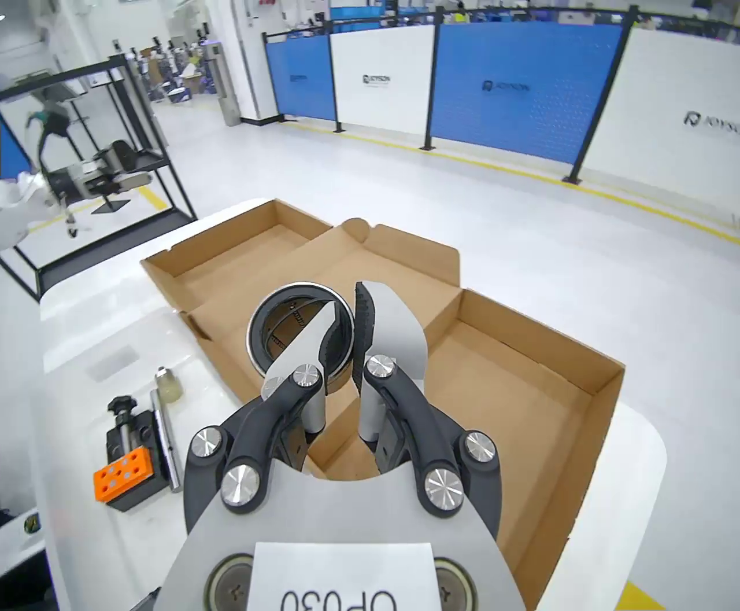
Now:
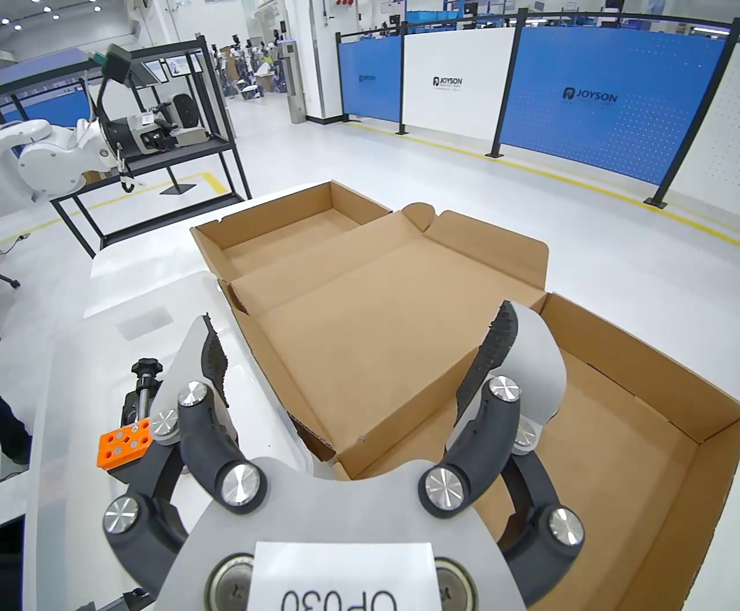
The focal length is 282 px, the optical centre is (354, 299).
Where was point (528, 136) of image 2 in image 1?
[455, 128]
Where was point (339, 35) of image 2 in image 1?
[265, 35]
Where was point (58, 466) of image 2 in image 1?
[55, 506]
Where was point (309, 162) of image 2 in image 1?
[248, 167]
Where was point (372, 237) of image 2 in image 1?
[317, 254]
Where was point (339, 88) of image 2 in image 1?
[271, 88]
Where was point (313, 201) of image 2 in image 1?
[259, 220]
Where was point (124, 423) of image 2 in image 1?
[110, 459]
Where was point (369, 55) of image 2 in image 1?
[298, 55]
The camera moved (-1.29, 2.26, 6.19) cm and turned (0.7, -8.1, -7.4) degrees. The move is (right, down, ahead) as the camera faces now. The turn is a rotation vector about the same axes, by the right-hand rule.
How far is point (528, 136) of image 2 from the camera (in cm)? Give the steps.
In image 1: (455, 128)
Lens distortion: too large to triangulate
Depth by eye: about 252.6 cm
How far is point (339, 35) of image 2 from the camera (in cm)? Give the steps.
In image 1: (265, 35)
Lens distortion: too large to triangulate
Depth by eye: about 380.9 cm
